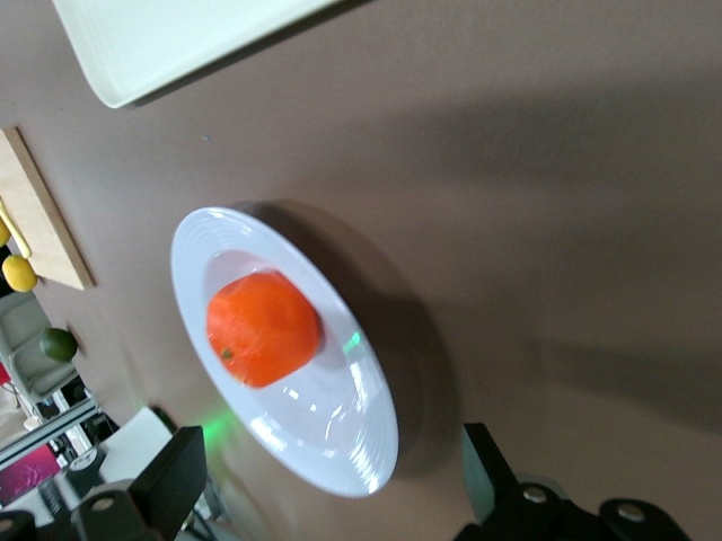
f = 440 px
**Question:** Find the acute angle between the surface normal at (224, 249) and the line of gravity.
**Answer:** approximately 22°

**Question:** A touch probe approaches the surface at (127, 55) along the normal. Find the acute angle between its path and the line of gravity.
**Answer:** approximately 3°

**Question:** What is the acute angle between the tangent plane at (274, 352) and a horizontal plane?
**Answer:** approximately 64°

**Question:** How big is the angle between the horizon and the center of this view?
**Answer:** approximately 41°

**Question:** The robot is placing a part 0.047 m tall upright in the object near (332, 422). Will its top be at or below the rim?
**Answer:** no

